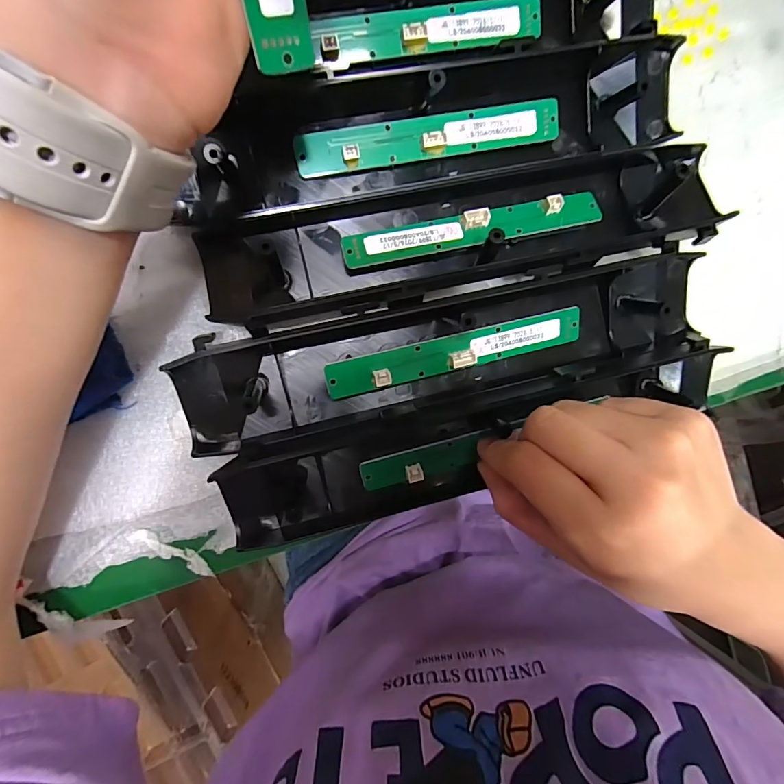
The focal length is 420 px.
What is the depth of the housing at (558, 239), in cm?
21.5
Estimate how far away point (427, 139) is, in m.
0.211
